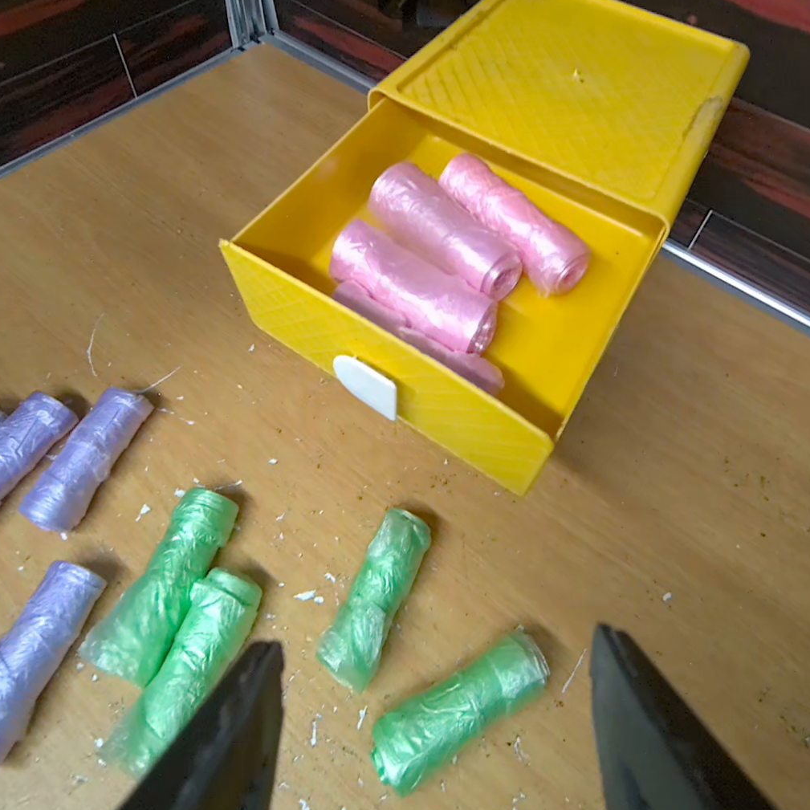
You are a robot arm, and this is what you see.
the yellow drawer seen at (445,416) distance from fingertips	7 in
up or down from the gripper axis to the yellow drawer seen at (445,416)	down
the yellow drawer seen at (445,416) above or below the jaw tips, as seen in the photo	above
